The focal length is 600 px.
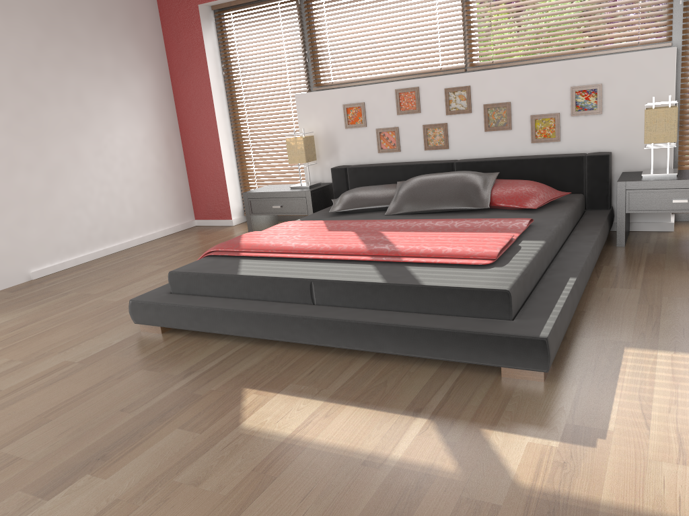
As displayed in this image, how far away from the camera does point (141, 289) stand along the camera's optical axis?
408 centimetres

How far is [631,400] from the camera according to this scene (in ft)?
6.71

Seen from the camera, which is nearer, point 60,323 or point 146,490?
point 146,490

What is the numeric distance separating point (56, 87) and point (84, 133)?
0.42m

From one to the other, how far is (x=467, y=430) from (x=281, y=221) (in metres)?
4.26

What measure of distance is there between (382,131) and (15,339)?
120 inches

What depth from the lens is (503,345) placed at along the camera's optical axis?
7.35ft

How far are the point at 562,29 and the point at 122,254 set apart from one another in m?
4.03

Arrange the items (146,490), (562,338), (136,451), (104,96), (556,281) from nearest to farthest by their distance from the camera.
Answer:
1. (146,490)
2. (136,451)
3. (562,338)
4. (556,281)
5. (104,96)

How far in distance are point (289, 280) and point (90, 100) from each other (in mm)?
3326

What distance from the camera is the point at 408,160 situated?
15.9 ft

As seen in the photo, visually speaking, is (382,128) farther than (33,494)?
Yes

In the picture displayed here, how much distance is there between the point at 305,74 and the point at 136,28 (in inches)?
65.3

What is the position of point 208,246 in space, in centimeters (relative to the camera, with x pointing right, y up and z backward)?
(-119, 10, -522)

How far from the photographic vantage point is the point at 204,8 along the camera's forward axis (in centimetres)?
560

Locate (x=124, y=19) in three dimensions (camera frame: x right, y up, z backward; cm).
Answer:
(-200, 217, -542)

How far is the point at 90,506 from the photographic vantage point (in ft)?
5.89

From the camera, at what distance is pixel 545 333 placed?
7.22 feet

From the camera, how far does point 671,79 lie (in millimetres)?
3837

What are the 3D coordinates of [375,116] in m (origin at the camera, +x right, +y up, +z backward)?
(0.26, 1.16, -4.88)

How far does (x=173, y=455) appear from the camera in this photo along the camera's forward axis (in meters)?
2.02

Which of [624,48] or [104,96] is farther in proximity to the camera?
[104,96]

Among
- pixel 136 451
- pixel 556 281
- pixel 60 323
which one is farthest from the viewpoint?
pixel 60 323
